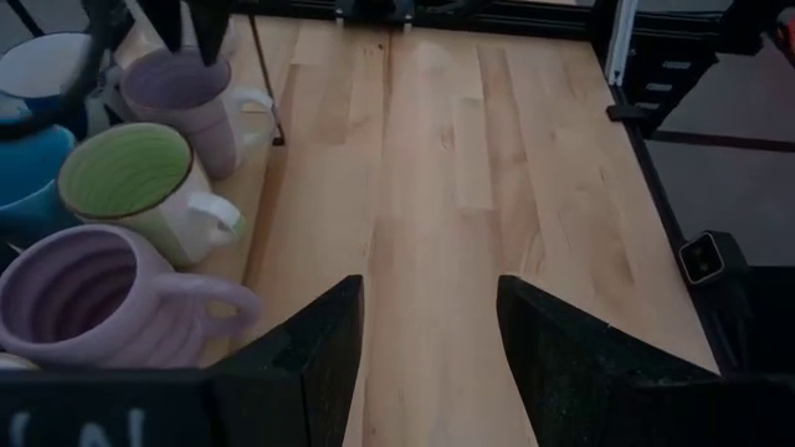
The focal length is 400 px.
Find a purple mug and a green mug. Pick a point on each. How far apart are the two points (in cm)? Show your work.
Purple mug: pixel (81, 317), depth ≈ 27.1 cm
Green mug: pixel (133, 185), depth ≈ 30.5 cm
Offset across the image ≈ 9.4 cm
Depth offset = 30.5 - 27.1 = 3.4 cm
Straight-line distance = sqrt(offset across the image^2 + depth offset^2) = sqrt(9.4^2 + 3.4^2) = 10.0 cm
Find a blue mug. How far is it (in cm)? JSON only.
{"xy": [40, 63], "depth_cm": 32.4}
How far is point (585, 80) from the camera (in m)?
0.618
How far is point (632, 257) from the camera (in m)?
0.448
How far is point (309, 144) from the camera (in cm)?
50.1
